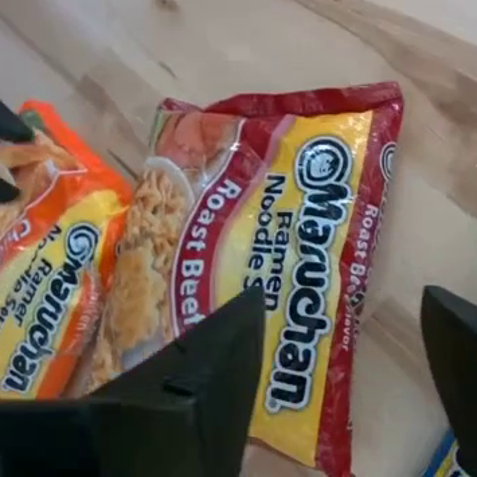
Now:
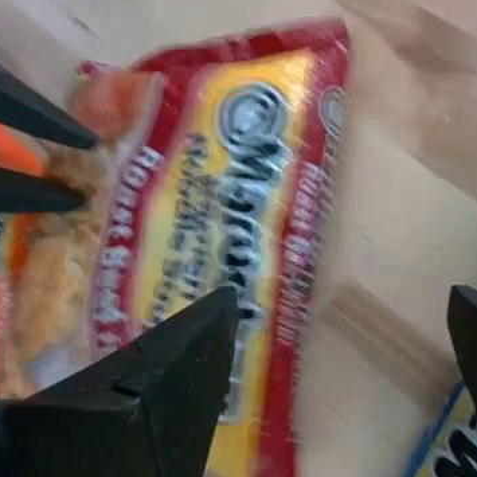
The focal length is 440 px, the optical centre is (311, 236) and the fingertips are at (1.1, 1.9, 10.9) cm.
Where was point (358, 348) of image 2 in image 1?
[393, 355]
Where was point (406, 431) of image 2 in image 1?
[432, 428]
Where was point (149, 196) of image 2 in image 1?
[227, 220]
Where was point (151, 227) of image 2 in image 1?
[228, 246]
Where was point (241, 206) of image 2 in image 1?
[316, 239]
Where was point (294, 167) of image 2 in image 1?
[359, 208]
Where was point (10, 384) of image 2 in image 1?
[105, 374]
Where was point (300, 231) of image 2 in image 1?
[360, 260]
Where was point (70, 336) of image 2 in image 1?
[159, 334]
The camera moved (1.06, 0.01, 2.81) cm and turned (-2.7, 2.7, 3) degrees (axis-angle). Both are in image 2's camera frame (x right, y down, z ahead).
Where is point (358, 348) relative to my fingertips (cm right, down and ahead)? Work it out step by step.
In image 1: (393, 355)
Lens distortion: small, but there's too little parallax to triangulate reliably
Depth ≈ 14.5 cm
Right of the camera = (x - centre x) * depth / focal length = (358 - 311) * 14.5 / 440 = 1.5 cm
Down from the camera = (y - centre y) * depth / focal length = (348 - 236) * 14.5 / 440 = 3.7 cm
From the fingertips = (right, down, depth) - fingertips = (1.5, 3.7, 14.5) - (1.1, 1.9, 10.9) = (0.4, 1.8, 3.6) cm
Between the fingers? no
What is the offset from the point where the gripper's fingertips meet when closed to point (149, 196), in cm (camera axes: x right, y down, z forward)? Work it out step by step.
In image 1: (227, 220)
Lens distortion: small
Without the rotation = (227, 220) rotated by (2.7, -2.7, -3) degrees = (204, 204)
Disparity in x = 204 - 149 = 55 px
Pixels from centre = 204 - 311 = -107 px
Depth = (focal length * move right - pixels from centre * move ahead) / disparity = (440 * 1.06 - (-107) * 2.81) / 55 = (466.4 - (-300.67)) / 55 = 767.07 / 55 = 13.9 cm
Right of the camera = (x - centre x) * depth / focal length = (149 - 311) * 13.9 / 440 = -5.1 cm
Down from the camera = (y - centre y) * depth / focal length = (196 - 236) * 13.9 / 440 = -1.3 cm
From the fingertips = (right, down, depth) - fingertips = (-5.1, -1.3, 13.9) - (1.1, 1.9, 10.9) = (-6.2, -3.2, 3.0) cm
Between the fingers? no
